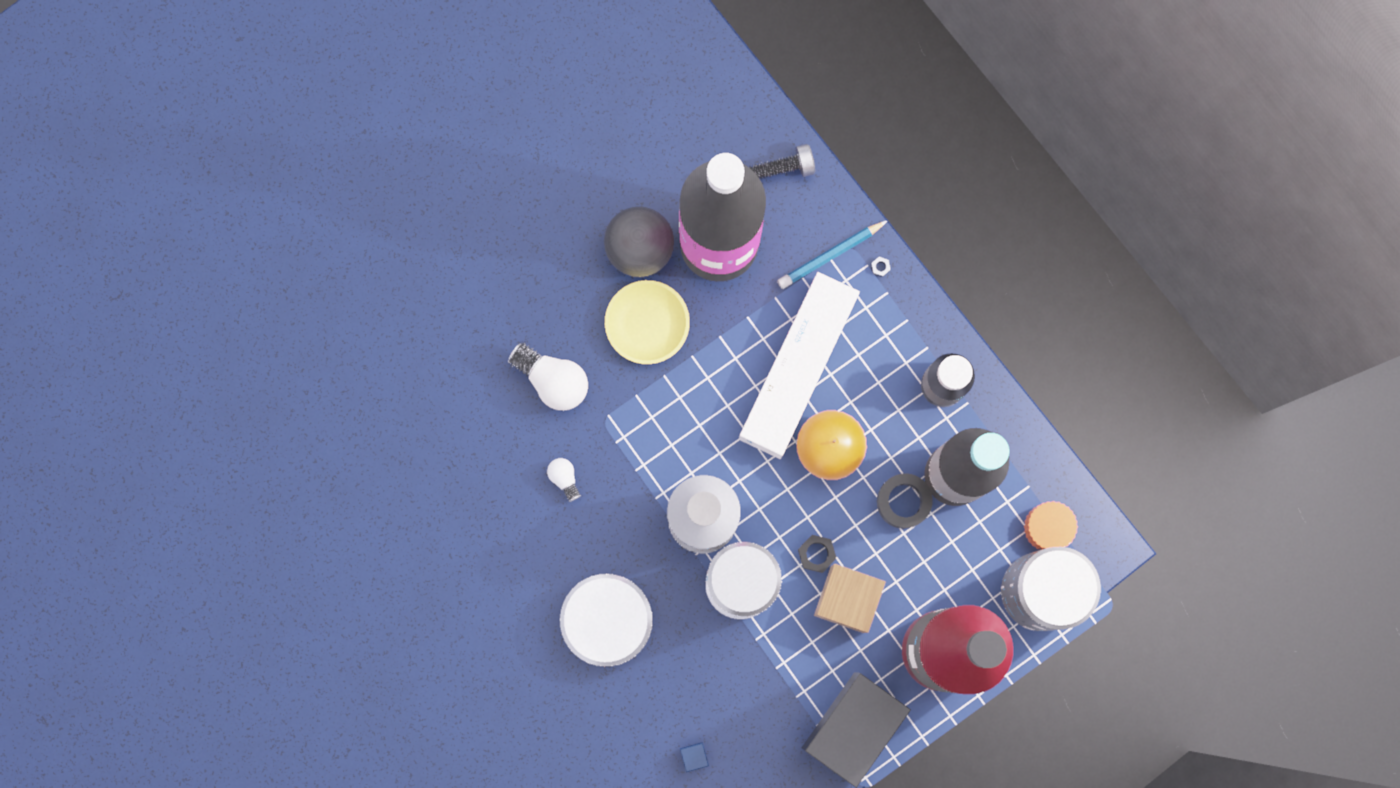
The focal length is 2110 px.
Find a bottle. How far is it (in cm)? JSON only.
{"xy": [703, 514], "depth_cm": 186.4}
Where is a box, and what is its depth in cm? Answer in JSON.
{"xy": [856, 729], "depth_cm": 190.9}
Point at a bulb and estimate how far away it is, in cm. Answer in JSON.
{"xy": [564, 477], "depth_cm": 198.3}
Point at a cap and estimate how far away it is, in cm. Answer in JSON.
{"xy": [1050, 525], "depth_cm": 197.6}
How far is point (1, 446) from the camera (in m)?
2.004
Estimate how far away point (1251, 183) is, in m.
2.189
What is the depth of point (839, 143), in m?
2.707
